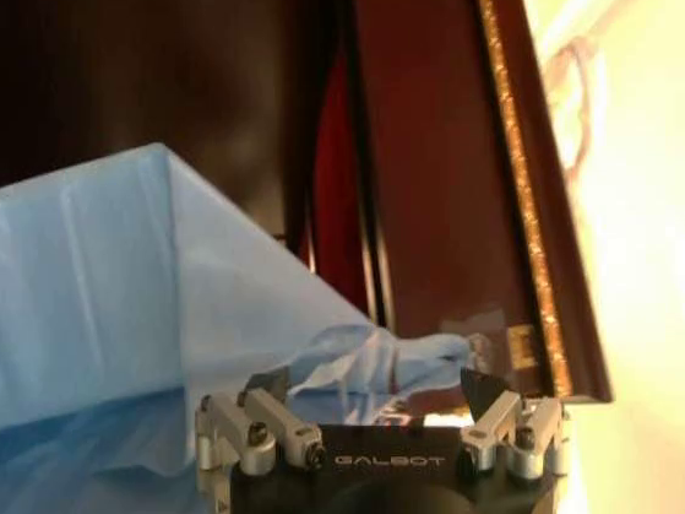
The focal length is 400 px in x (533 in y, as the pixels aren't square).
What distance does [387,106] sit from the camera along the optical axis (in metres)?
0.349

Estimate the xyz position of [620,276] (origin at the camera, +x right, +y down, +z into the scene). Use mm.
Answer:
(1540, 81, 2143)

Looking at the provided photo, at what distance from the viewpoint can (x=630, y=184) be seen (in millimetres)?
2065

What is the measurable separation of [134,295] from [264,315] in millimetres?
77

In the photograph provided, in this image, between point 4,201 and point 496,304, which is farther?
point 496,304

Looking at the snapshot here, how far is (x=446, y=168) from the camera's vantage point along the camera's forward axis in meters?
0.344

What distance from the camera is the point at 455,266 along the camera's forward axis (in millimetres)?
323

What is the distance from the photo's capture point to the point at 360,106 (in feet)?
1.177

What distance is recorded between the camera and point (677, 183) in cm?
185.1

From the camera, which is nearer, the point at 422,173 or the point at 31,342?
the point at 31,342

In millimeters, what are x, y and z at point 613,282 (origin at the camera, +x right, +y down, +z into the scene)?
(1524, 108, 2182)

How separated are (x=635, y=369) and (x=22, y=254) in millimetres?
2609

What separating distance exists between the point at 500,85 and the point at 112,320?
0.336m

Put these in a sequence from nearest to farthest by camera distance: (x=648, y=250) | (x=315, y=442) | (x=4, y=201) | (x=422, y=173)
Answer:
(x=315, y=442) < (x=4, y=201) < (x=422, y=173) < (x=648, y=250)

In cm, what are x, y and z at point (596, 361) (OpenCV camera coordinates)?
(19.8, 6.1, 30.4)

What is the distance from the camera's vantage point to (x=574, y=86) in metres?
0.315

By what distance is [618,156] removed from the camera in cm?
212.1

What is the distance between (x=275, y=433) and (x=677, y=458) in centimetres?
254.4

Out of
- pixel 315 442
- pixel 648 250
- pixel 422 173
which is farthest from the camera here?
pixel 648 250

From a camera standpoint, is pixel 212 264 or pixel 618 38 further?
pixel 618 38

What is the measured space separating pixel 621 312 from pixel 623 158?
632 mm

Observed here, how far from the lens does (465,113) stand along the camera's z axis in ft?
1.181

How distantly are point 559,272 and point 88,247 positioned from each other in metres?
0.334
